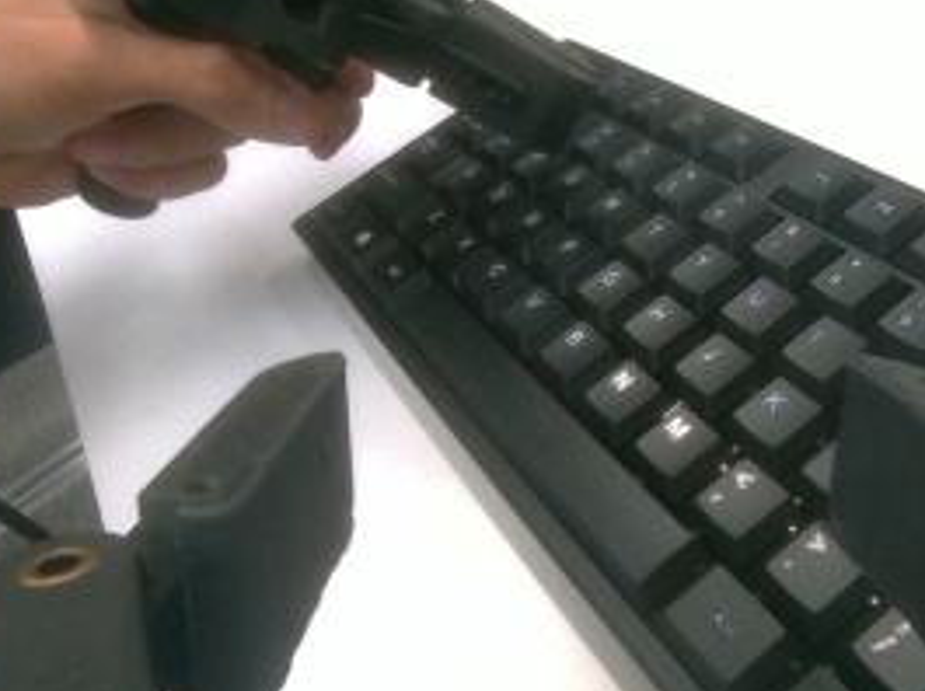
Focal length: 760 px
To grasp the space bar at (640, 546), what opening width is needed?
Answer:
The space bar at (640, 546): about 1.8 centimeters.
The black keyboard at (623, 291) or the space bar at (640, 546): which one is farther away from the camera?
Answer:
My answer is the black keyboard.
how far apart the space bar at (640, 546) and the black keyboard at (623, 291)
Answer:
6.9 centimeters
